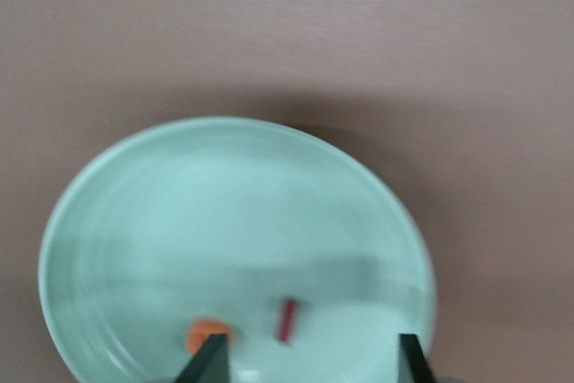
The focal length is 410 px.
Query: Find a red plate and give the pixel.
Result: Can't see any red plate
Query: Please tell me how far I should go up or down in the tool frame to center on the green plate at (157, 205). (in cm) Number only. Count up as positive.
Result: 5.4
